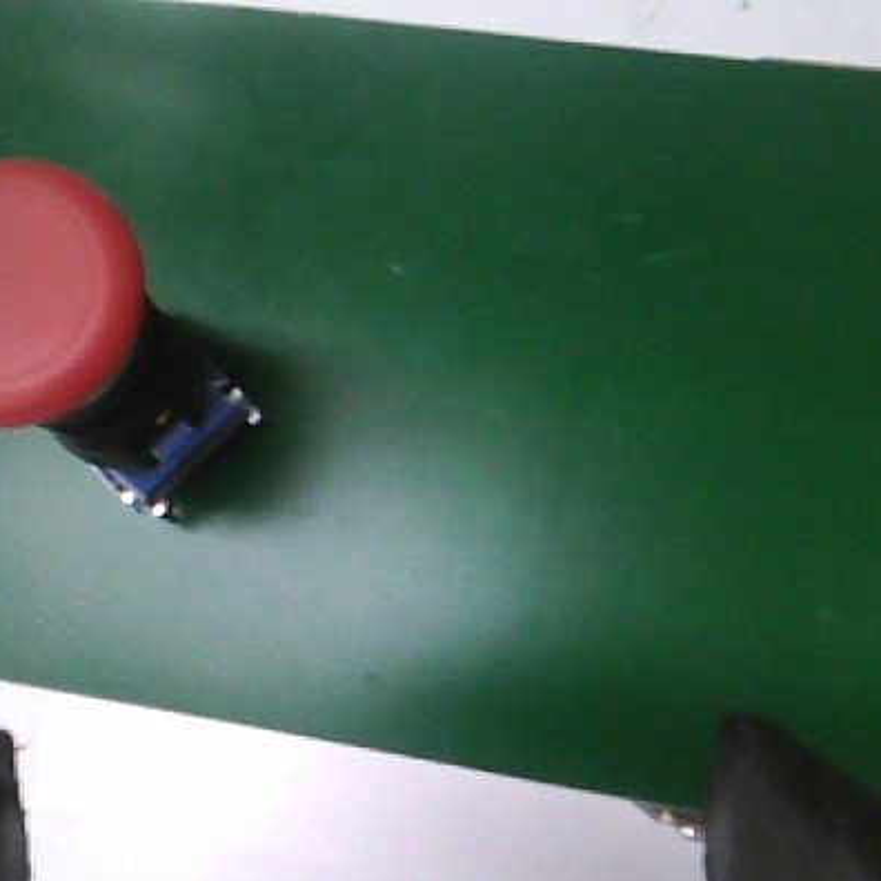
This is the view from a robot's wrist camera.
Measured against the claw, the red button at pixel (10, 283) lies left.
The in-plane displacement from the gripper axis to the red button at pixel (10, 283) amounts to 47 mm to the left and 49 mm up.
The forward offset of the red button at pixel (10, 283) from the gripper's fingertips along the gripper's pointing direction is 41 mm.
